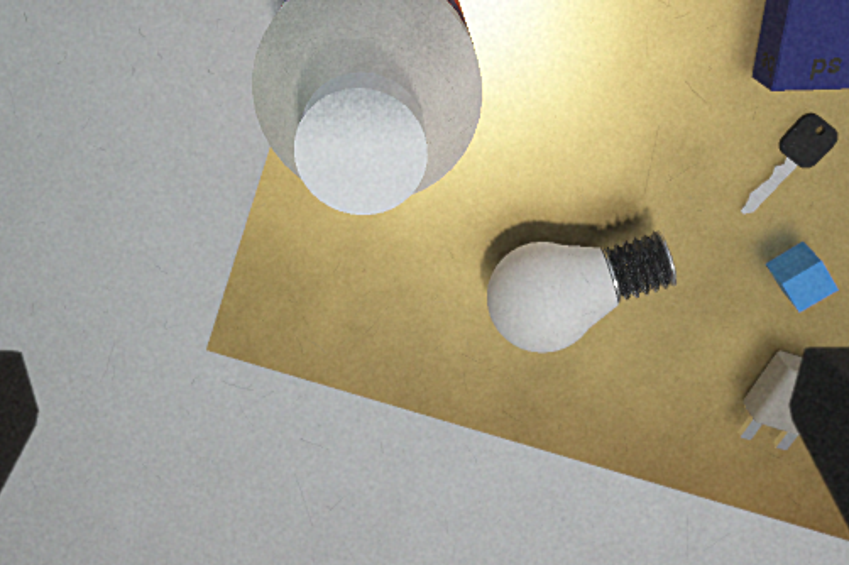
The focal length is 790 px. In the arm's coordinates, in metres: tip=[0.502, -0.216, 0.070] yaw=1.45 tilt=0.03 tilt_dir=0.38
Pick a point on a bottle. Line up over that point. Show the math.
Bottle: pixel (367, 97)
Spot straight below the gripper: (411, 131)
Offset right in the image ≈ -0.009 m
Offset up in the image ≈ 0.008 m
Image right, in the arm's axes = (cos(yaw), sin(yaw)) = (cos(1.45), sin(1.45)) = (0.121, 0.993)
Image up, in the arm's axes = (-sin(yaw), cos(yaw)) = (-0.993, 0.121)
Move = offset right * image right + offset up * image up = -0.009 * (0.121, 0.993) + 0.008 * (-0.993, 0.121) = (-0.009, -0.008) m
Target = tip + move = (0.502, -0.216) + (-0.009, -0.008) = (0.493, -0.224) m
Distance to move = sqrt((-0.009)^2 + (-0.008)^2) = 0.012 m
Already lined up (within 0.02 m)? 0.012 < 0.02, so yes
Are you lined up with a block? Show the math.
Block: pixel (802, 276)
Spot straight below the gripper: (411, 131)
Offset right in the image ≈ 0.174 m
Offset up in the image ≈ -0.110 m
Image right, in the arm's axes = (cos(yaw), sin(yaw)) = (cos(1.45), sin(1.45)) = (0.121, 0.993)
Image up, in the arm's axes = (-sin(yaw), cos(yaw)) = (-0.993, 0.121)
Move = offset right * image right + offset up * image up = 0.174 * (0.121, 0.993) + (-0.110) * (-0.993, 0.121) = (0.130, 0.159) m
Target = tip + move = (0.502, -0.216) + (0.130, 0.159) = (0.632, -0.057) m
Distance to move = sqrt(0.130^2 + 0.159^2) = 0.205 m
Lined up (within 0.02 m)? 0.205 >= 0.02, so no
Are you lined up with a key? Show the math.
Key: pixel (795, 153)
Spot straight below the gripper: (411, 131)
Offset right in the image ≈ 0.164 m
Offset up in the image ≈ -0.059 m
Image right, in the arm's axes = (cos(yaw), sin(yaw)) = (cos(1.45), sin(1.45)) = (0.121, 0.993)
Image up, in the arm's axes = (-sin(yaw), cos(yaw)) = (-0.993, 0.121)
Move = offset right * image right + offset up * image up = 0.164 * (0.121, 0.993) + (-0.059) * (-0.993, 0.121) = (0.078, 0.156) m
Target = tip + move = (0.502, -0.216) + (0.078, 0.156) = (0.580, -0.060) m
Distance to move = sqrt(0.078^2 + 0.156^2) = 0.174 m
Lined up (within 0.02 m)? 0.174 >= 0.02, so no
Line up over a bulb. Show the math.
Bulb: pixel (570, 288)
Spot straight below the gripper: (411, 131)
Offset right in the image ≈ 0.065 m
Offset up in the image ≈ -0.102 m
Image right, in the arm's axes = (cos(yaw), sin(yaw)) = (cos(1.45), sin(1.45)) = (0.121, 0.993)
Image up, in the arm's axes = (-sin(yaw), cos(yaw)) = (-0.993, 0.121)
Move = offset right * image right + offset up * image up = 0.065 * (0.121, 0.993) + (-0.102) * (-0.993, 0.121) = (0.109, 0.052) m
Target = tip + move = (0.502, -0.216) + (0.109, 0.052) = (0.611, -0.164) m
Distance to move = sqrt(0.109^2 + 0.052^2) = 0.121 m
Already lined up (within 0.02 m)? 0.121 >= 0.02, so no
